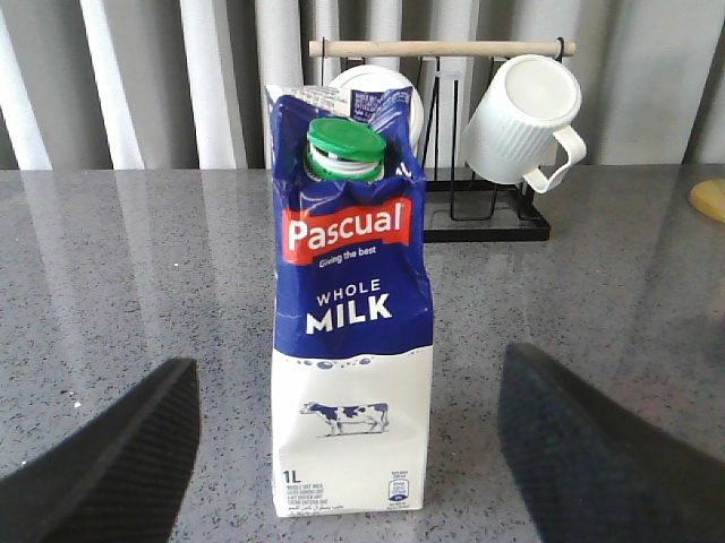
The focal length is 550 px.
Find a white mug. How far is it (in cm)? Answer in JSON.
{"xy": [529, 104], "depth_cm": 47.0}
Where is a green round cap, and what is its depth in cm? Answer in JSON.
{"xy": [346, 138], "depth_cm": 20.7}
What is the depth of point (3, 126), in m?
0.70
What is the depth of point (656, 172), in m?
0.72
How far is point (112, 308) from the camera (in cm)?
44.4
